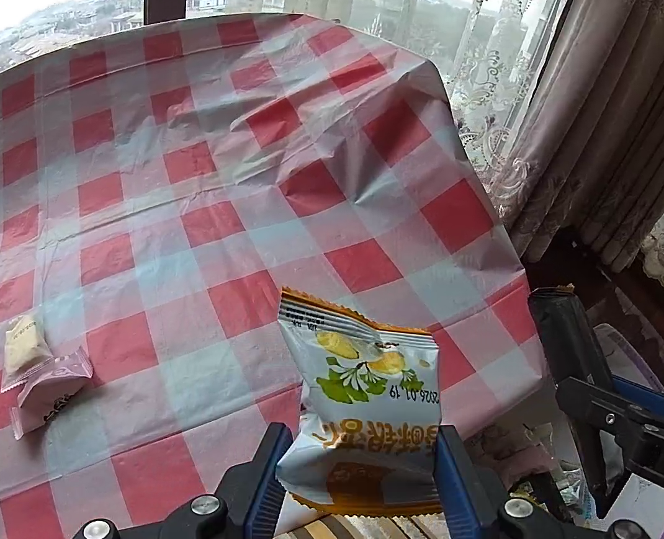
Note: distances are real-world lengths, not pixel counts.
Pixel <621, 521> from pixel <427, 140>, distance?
~14in

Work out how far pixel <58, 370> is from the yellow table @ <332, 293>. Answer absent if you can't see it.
absent

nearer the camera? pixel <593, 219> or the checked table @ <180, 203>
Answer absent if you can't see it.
the checked table @ <180, 203>

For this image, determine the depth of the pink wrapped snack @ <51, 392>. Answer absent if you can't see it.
~8in

